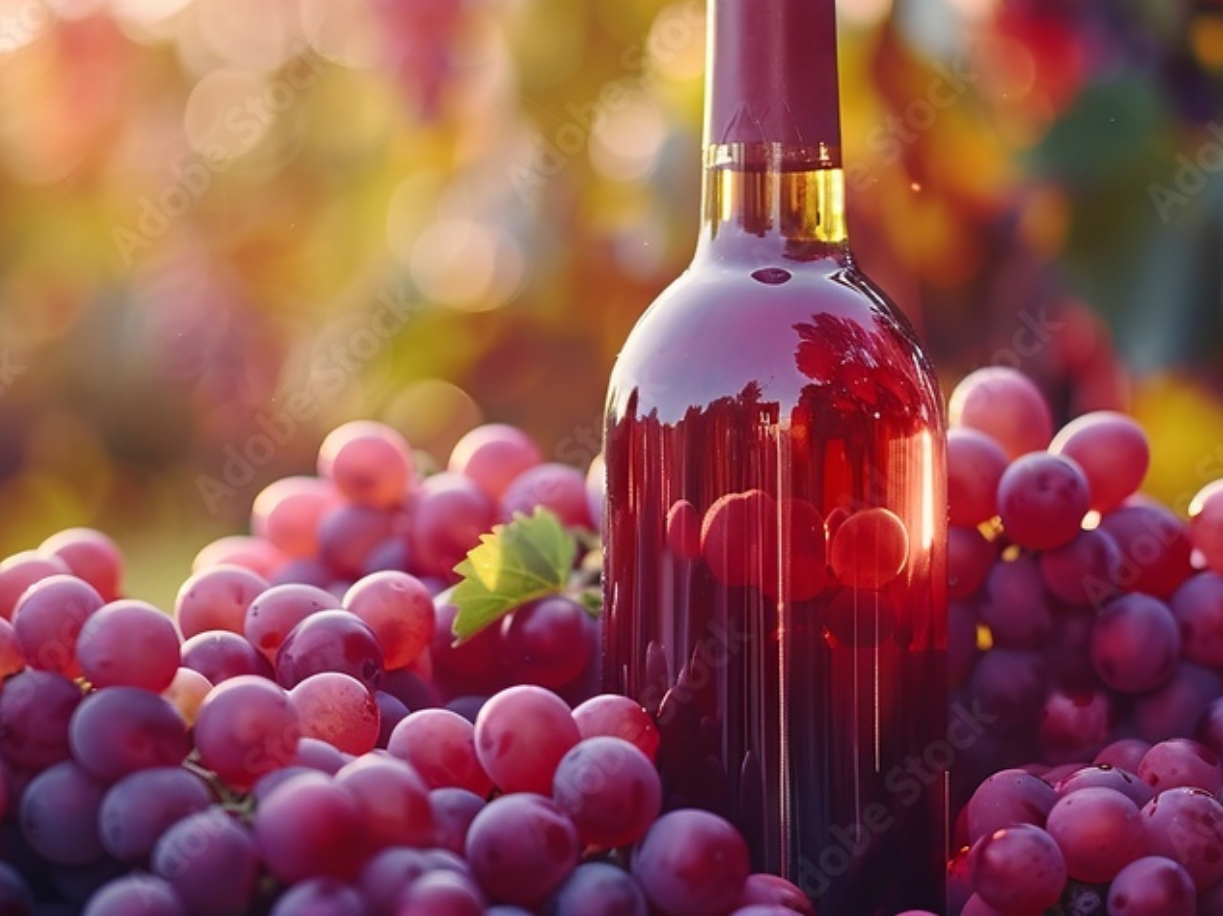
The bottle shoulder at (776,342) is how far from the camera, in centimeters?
57.0 cm

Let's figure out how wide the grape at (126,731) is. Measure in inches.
0.9 in

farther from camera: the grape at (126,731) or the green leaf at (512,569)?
the green leaf

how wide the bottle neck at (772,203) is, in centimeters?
3.1 cm

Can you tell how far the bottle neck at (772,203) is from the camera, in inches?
23.3 in

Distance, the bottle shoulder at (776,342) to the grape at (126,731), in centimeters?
16.2 cm

